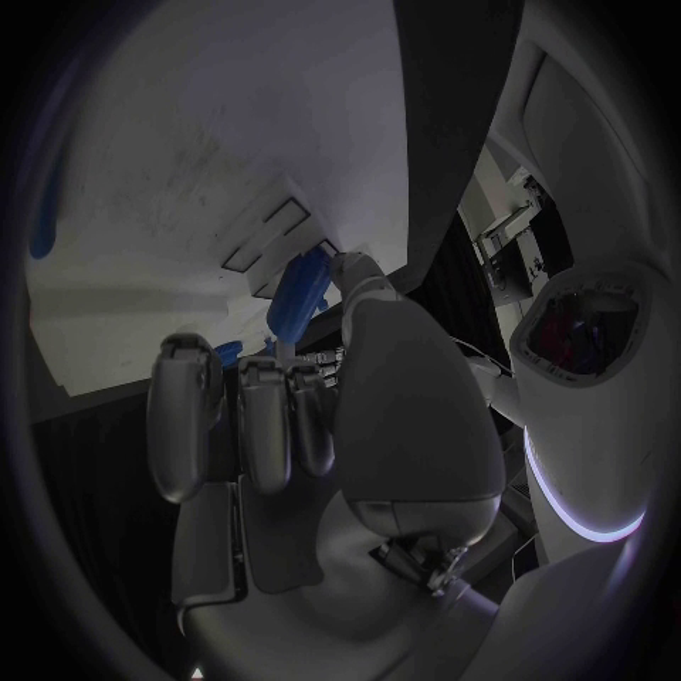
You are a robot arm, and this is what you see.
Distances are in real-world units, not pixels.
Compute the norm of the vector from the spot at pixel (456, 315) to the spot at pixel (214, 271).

135.4 centimeters

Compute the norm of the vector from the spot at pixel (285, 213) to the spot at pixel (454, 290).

133.6 centimeters

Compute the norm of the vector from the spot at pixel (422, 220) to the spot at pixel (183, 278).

23.6 centimeters

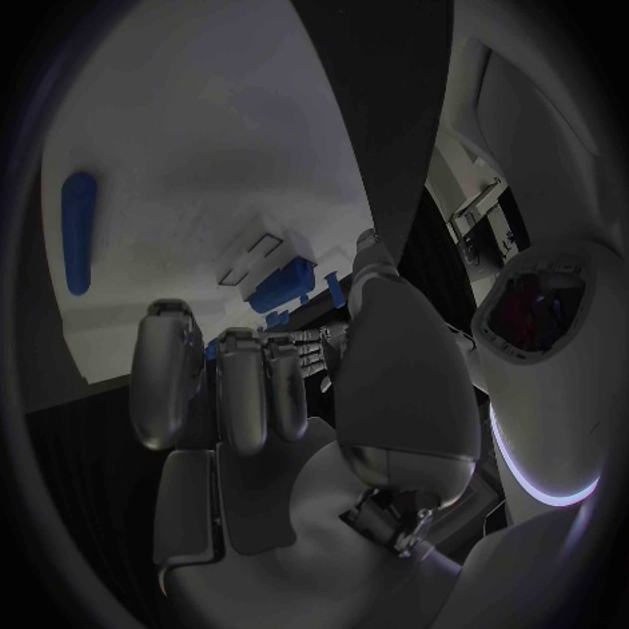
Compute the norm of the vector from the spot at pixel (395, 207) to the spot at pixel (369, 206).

5.6 centimeters

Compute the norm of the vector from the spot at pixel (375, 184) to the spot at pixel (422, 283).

124.4 centimeters

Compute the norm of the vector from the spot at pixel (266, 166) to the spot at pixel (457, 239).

152.4 centimeters

